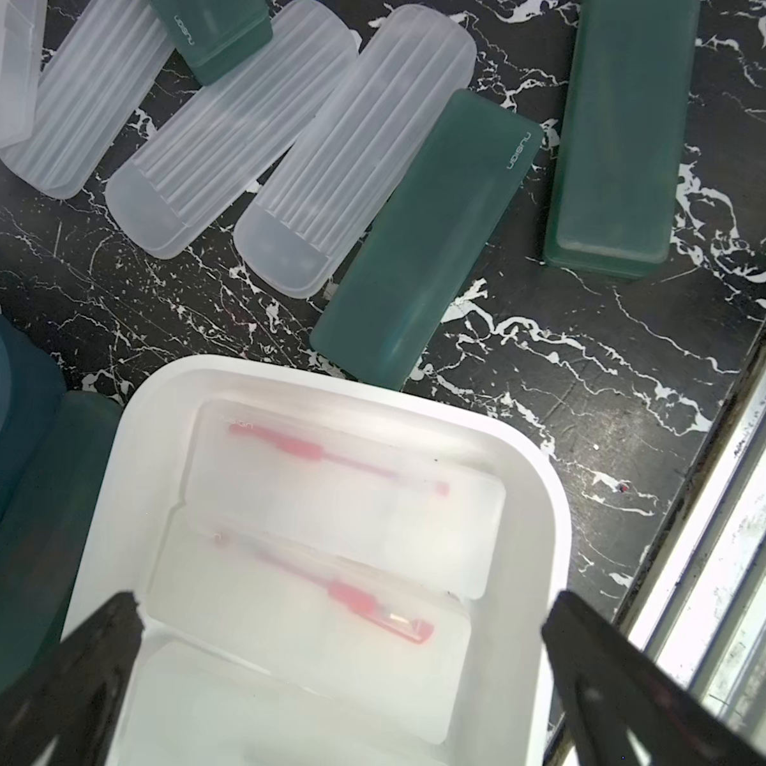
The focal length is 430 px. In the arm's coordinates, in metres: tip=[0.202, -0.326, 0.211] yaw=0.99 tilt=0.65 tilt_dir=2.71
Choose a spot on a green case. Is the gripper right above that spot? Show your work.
Green case: pixel (435, 225)
Spot straight below the gripper: (380, 509)
Gap right in the image ≈ 0.040 m
Gap up in the image ≈ 0.172 m
Image right, in the arm's axes = (cos(yaw), sin(yaw)) = (cos(0.99), sin(0.99)) = (0.549, 0.836)
Image up, in the arm's axes = (-sin(yaw), cos(yaw)) = (-0.836, 0.549)
Move = gap right × image right + gap up × image up = 0.040 × (0.549, 0.836) + 0.172 × (-0.836, 0.549) = (-0.122, 0.128) m
Target = tip + move = (0.202, -0.326) + (-0.122, 0.128) = (0.080, -0.198) m
Distance to move = √((-0.122)² + 0.128²) = 0.177 m
Lined up (within 0.02 m)? 0.177 ≥ 0.02, so no
